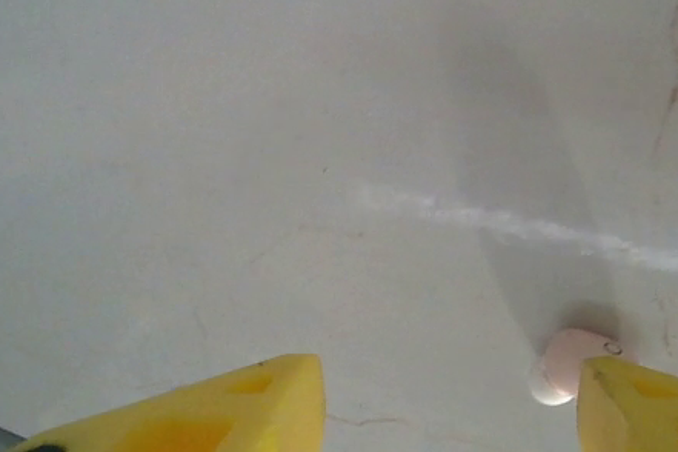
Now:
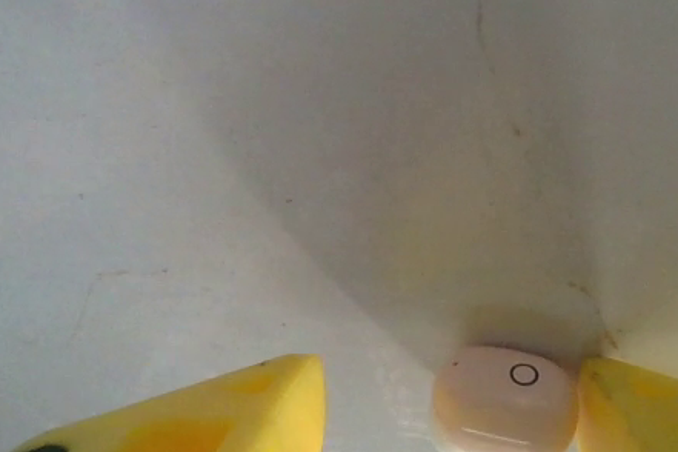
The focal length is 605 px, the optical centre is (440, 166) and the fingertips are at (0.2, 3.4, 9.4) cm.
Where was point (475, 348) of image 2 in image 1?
[566, 328]
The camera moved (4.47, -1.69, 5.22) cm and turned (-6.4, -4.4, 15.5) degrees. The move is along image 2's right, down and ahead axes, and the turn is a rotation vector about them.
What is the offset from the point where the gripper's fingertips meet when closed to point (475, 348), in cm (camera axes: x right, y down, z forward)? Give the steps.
Same point in image 1: (566, 328)
Lens distortion: small
With the camera's turn undone = (566, 328) rotated by (6.4, 4.4, -15.5) degrees = (642, 215)
Disparity in x = 642 - 475 = 167 px
Pixels from centre = 642 - 440 = 202 px
Depth = (focal length * move right - pixels from centre * move ahead) / disparity = (605 * 4.47 - 202 * 5.22) / 167 = (2704.35 - 1054.44) / 167 = 1649.91 / 167 = 9.9 cm
Right of the camera = (x - centre x) * depth / focal length = (475 - 440) * 9.9 / 605 = 0.6 cm
Down from the camera = (y - centre y) * depth / focal length = (348 - 166) * 9.9 / 605 = 3.0 cm
Offset = (right, down, depth) - fingertips = (0.6, 3.0, 9.9) - (0.2, 3.4, 9.4) = (0.4, -0.4, 0.5) cm
Would closing now pinch that exact spot? maybe
